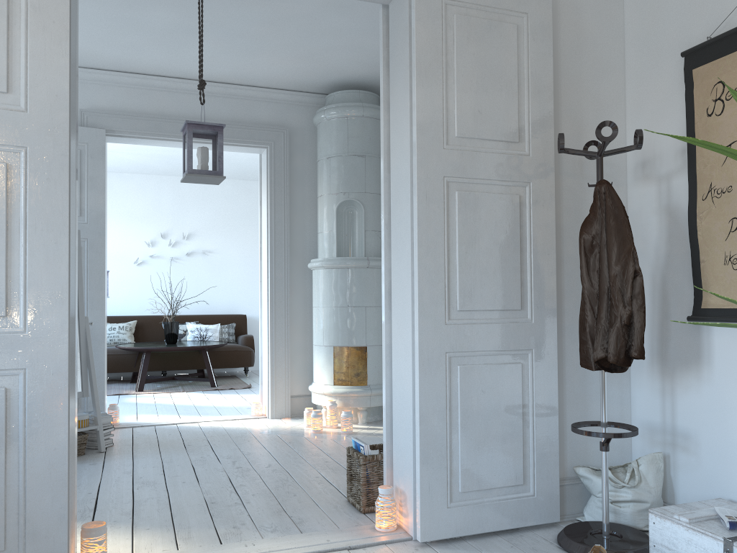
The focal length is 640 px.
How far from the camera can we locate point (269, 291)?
545 cm

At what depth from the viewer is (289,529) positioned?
9.01 feet

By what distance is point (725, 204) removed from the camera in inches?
98.4

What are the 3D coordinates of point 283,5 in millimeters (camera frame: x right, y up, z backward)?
(-526, 1743, -3935)

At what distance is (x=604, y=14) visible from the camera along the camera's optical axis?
119 inches

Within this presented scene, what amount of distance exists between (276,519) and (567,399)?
1.42 metres

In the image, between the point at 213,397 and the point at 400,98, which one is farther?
the point at 213,397

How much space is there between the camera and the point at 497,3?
272cm

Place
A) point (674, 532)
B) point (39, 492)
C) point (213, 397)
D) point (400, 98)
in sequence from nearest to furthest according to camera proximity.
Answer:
point (39, 492) → point (674, 532) → point (400, 98) → point (213, 397)

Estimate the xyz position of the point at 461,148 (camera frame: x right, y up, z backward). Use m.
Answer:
(0.39, 0.58, -2.64)

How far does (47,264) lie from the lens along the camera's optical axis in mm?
2094

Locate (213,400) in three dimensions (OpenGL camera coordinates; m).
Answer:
(-1.58, -1.14, -6.48)

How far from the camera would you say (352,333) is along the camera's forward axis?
510cm

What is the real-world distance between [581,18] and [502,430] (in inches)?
75.8

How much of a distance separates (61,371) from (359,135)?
141 inches

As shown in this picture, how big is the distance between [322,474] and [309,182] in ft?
9.29

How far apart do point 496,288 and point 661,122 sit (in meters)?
1.08

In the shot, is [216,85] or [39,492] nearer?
[39,492]

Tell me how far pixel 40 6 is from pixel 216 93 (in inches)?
131

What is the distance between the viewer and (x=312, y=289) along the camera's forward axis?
5.62 metres

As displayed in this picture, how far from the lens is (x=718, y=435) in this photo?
2.57m

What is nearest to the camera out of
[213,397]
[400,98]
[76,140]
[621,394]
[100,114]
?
[76,140]

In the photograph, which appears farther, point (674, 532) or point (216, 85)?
point (216, 85)
